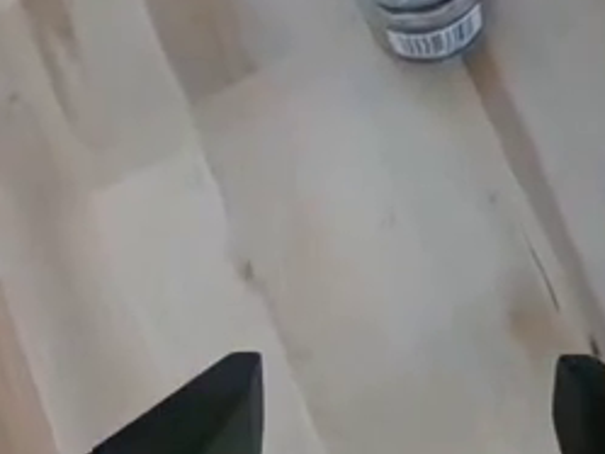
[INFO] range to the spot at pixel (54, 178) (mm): 285
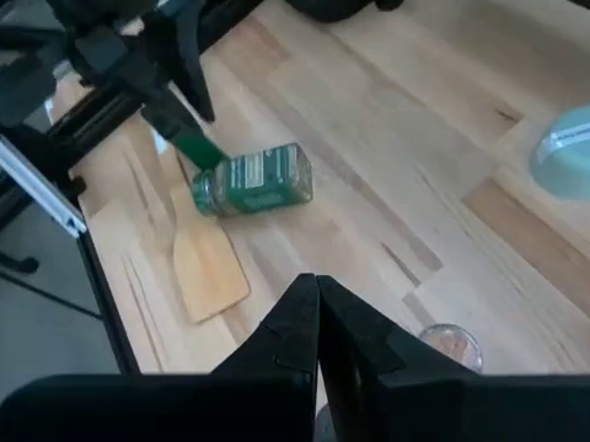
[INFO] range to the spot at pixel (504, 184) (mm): 318
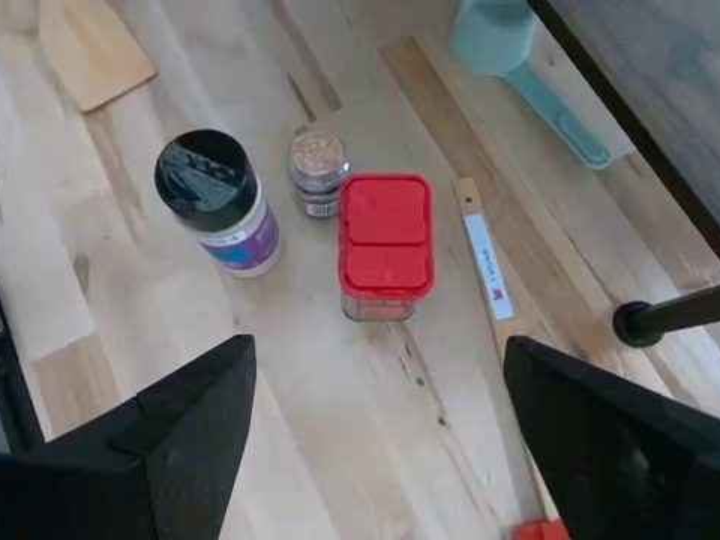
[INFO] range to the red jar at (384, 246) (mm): 245
